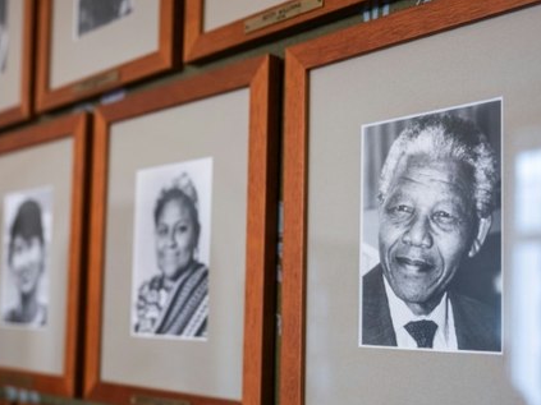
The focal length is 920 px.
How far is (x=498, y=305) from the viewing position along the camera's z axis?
0.71 meters

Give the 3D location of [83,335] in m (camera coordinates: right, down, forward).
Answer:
(-0.24, 0.17, 1.16)

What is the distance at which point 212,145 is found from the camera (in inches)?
38.8

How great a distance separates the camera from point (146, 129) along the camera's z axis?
1.09m

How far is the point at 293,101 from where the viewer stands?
895 millimetres

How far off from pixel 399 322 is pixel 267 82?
0.28m

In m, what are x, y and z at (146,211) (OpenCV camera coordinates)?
(-0.15, 0.01, 1.07)

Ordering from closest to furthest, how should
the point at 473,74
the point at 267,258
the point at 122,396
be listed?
the point at 473,74
the point at 267,258
the point at 122,396

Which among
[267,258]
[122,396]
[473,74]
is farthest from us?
[122,396]

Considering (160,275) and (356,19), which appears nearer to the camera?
(356,19)

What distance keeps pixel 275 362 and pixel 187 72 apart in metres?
0.36

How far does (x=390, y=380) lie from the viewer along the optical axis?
0.79m

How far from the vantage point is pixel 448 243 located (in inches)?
29.5

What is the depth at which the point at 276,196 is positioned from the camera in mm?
912

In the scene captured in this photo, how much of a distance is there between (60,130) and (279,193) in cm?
43

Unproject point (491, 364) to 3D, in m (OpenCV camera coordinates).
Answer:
(0.17, 0.13, 0.71)

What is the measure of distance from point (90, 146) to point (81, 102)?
73 mm

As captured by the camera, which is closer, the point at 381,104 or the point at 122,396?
the point at 381,104

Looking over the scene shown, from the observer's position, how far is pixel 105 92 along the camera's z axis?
116 centimetres

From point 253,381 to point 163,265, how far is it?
0.68 feet

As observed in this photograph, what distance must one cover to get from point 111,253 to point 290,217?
33 centimetres

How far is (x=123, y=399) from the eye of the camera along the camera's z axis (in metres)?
1.07

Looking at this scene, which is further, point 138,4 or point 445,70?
point 138,4
